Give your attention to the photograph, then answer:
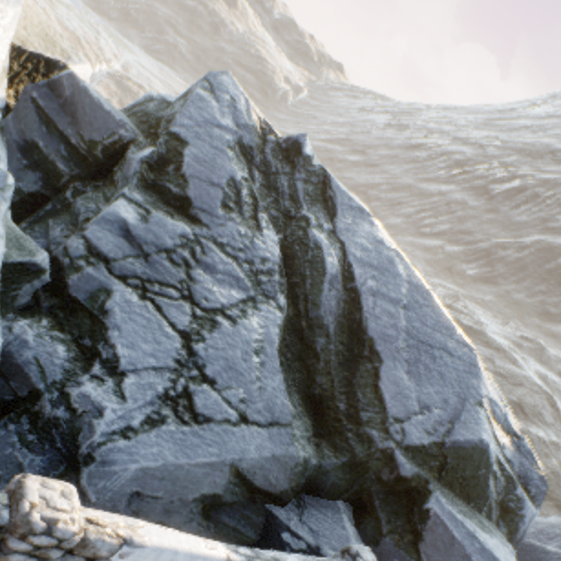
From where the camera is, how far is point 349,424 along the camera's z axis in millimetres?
12173

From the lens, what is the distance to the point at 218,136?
49.5ft

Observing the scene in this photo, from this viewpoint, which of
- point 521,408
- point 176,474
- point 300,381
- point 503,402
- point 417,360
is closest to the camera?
point 176,474

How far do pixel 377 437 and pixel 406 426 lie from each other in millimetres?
787

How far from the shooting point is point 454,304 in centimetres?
4707

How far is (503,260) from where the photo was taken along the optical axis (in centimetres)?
7599

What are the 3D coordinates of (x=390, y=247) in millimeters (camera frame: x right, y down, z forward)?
(2766, -703, 15347)

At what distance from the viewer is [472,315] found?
4717cm

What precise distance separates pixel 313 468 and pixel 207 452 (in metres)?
2.77

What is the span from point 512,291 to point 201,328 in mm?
68277

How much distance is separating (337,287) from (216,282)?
10.1 feet

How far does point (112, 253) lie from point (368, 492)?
7.05 meters

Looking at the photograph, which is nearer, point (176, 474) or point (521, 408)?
point (176, 474)

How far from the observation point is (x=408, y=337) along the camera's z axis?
13804mm

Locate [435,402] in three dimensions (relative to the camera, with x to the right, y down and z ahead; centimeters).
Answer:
(352, 281, 1301)

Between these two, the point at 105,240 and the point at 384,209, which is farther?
the point at 384,209

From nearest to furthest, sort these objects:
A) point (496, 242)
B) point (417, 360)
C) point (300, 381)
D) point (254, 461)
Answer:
point (254, 461) → point (300, 381) → point (417, 360) → point (496, 242)

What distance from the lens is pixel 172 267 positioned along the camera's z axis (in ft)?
39.1

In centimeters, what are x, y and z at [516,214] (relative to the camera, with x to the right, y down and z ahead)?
(3182, -807, 8328)

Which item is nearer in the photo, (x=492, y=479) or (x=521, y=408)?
(x=492, y=479)

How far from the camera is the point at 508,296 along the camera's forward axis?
71776 millimetres

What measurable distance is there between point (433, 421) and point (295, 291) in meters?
4.29

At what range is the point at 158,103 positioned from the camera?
18.2 m
